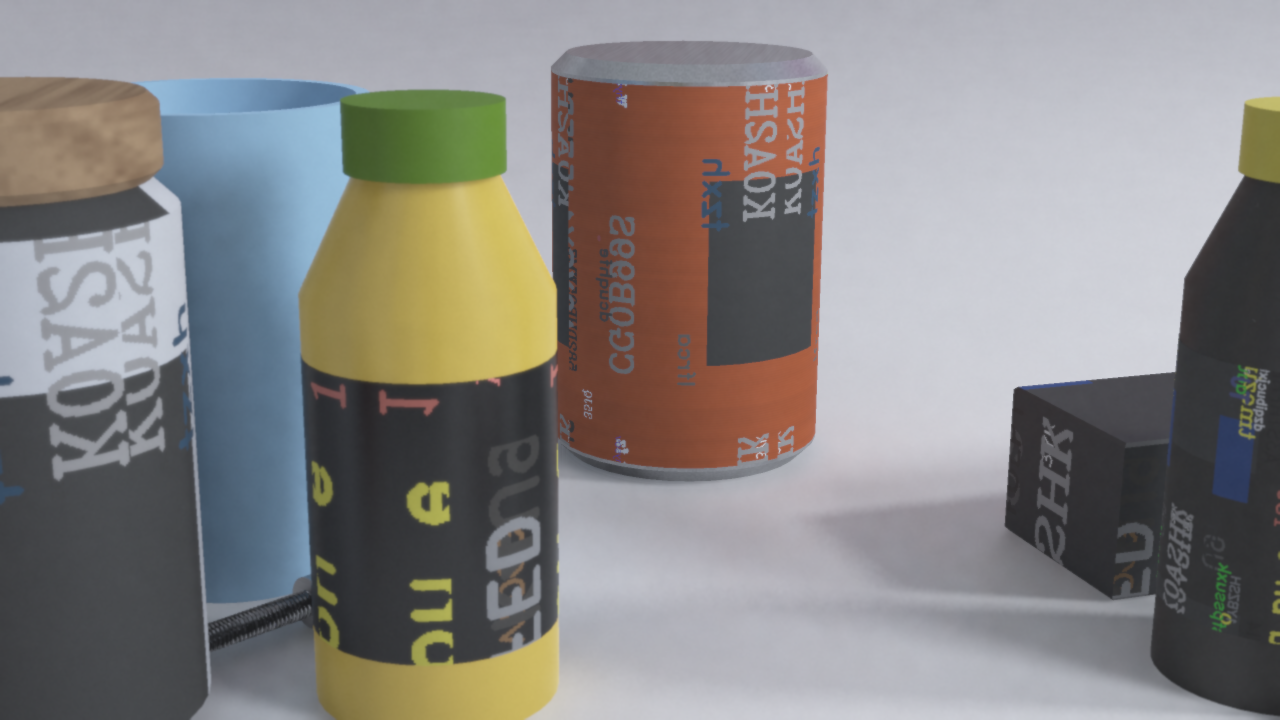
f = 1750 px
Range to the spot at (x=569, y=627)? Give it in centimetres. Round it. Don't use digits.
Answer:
Thirty-eight centimetres
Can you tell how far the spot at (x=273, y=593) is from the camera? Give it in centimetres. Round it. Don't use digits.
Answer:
Thirty-nine centimetres
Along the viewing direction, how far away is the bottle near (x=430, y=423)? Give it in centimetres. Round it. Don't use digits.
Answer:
Thirty-one centimetres
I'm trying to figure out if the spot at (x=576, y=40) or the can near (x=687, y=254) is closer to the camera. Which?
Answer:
The can near (x=687, y=254)
